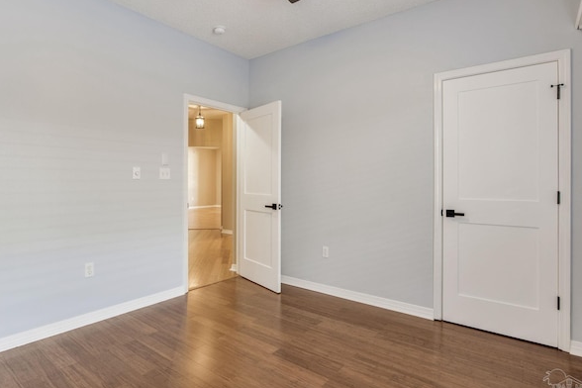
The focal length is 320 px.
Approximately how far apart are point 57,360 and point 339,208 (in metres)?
2.71

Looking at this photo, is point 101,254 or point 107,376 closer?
point 107,376

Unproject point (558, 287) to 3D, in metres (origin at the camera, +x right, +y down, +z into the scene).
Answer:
(1.97, 0.69, 2.40)

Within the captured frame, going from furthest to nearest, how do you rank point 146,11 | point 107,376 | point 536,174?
point 146,11 > point 536,174 > point 107,376

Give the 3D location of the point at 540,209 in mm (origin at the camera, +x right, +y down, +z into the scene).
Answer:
(1899, 116, 2468)

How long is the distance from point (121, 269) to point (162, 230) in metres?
0.54

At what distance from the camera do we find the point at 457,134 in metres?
2.79

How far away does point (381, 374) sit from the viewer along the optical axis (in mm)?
2061

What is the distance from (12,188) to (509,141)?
3.86 meters

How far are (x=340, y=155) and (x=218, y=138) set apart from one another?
6520 millimetres

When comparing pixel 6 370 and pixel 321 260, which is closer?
pixel 6 370

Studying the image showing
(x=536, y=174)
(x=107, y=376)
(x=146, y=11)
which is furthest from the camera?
(x=146, y=11)

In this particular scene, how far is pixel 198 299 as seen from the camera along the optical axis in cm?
335

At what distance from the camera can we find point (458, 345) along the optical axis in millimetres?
2454

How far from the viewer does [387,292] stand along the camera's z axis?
10.4ft

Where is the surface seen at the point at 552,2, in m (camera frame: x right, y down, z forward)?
(1.95, -1.43, 2.40)

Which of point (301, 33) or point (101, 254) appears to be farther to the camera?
point (301, 33)

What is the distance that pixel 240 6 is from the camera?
293 centimetres

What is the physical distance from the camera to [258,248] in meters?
3.84

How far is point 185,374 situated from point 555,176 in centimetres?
296

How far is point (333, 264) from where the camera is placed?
3531mm

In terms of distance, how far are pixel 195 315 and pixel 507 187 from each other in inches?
114

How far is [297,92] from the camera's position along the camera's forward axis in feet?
12.4
